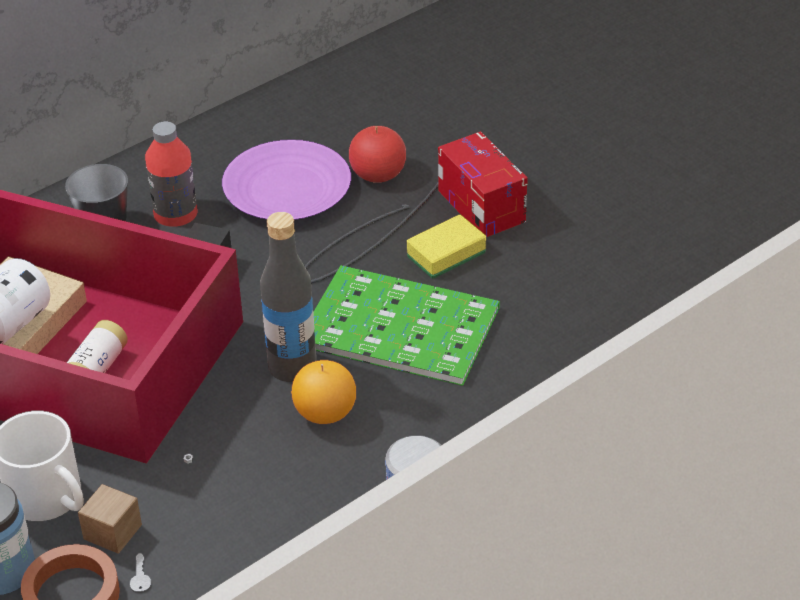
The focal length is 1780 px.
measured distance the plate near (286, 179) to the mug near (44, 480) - 0.65 m
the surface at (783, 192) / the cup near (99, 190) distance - 0.93 m
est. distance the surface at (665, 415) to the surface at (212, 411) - 0.55 m
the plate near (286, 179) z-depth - 2.46 m
